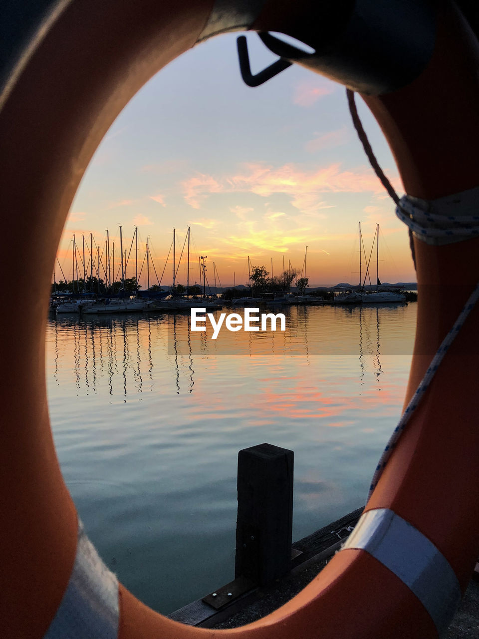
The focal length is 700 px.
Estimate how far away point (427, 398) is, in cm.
182.7
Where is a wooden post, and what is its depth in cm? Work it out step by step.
Position in the image: (264, 513)
Opposite edges: (262, 584), (266, 443)
Size in the image = sqrt((266 - 262)^2 + (584 - 443)^2) = 141 px
Actual size: about 45.0 cm
Distance from the camera = focal length * actual size / size in the image = 700 * 45.0 / 141 = 223.4 cm
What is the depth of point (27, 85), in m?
1.444
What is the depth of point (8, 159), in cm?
144.1
